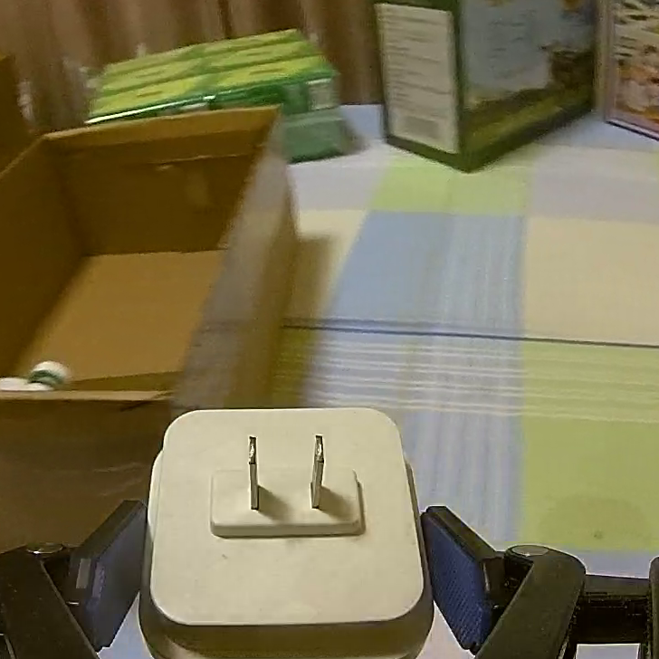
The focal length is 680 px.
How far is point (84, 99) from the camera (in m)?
1.788
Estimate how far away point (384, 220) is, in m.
0.603
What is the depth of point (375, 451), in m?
0.134
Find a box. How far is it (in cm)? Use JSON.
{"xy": [69, 455], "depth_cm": 28.2}
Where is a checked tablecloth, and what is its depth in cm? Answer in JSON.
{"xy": [605, 382], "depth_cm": 41.0}
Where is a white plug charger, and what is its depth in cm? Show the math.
Location: (282, 546)
Endpoints: (146, 547), (421, 547)
Apparent size = 421 - 146 = 275 px
True size: about 5.0 cm
Depth = focal length * true size / apparent size = 680 * 5.0 / 275 = 12.4 cm
